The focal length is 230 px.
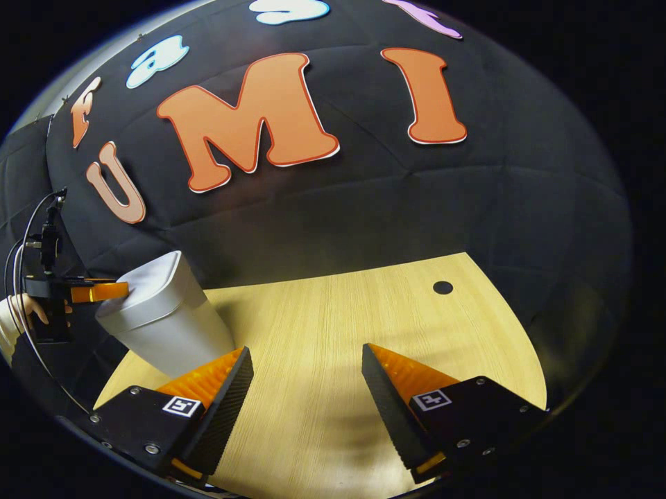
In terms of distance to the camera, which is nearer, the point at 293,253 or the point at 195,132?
the point at 195,132

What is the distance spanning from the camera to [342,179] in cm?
45.7

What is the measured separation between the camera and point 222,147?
38.4 cm

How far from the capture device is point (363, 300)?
0.549 meters

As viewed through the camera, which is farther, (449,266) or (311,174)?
(449,266)

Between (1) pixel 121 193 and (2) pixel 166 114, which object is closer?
(2) pixel 166 114

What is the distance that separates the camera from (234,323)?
54.0 centimetres

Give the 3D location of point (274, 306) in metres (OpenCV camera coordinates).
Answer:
(-0.160, 0.181, 0.586)

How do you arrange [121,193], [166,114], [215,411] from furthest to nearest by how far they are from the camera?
[121,193]
[166,114]
[215,411]

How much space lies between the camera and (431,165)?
43.4cm

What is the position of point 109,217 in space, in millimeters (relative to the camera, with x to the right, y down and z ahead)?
(-705, -129, 438)

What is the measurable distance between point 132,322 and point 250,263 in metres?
0.397

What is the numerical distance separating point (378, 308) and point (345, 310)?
0.082m

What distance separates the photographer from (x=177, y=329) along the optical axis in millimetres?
282

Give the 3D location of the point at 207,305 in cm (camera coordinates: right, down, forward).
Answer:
(-26.2, 13.6, 40.3)

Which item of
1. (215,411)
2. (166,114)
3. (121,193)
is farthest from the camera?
(121,193)

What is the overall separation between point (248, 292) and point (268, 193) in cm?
38.2

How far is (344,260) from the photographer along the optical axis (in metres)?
0.616

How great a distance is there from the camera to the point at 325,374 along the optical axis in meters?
0.365

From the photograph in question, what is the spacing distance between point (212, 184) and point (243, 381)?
48.1cm

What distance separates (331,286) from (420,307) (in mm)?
261

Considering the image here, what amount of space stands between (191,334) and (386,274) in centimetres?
51.9

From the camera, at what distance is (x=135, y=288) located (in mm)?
273
